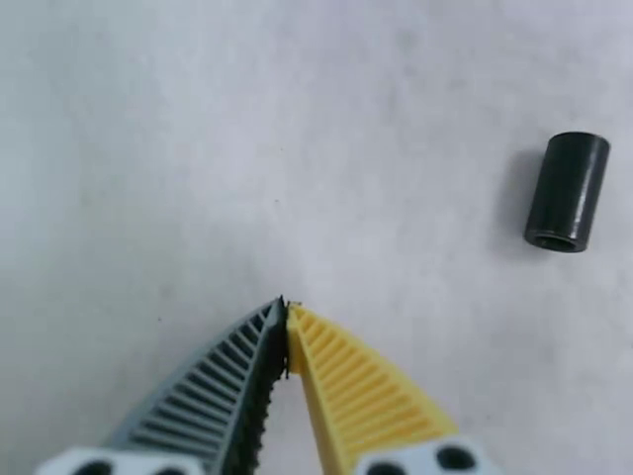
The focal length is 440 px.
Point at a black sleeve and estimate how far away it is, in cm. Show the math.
Location: (566, 192)
Endpoints: (553, 251), (581, 131)
Size in the image = sqrt((581 - 553)**2 + (251 - 131)**2) = 123 px
True size ~ 3.8 cm
Depth = focal length * true size / size in the image = 440 * 3.8 / 123 = 13.6 cm
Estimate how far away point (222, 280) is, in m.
0.150
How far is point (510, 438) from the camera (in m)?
0.138
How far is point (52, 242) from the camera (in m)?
0.154
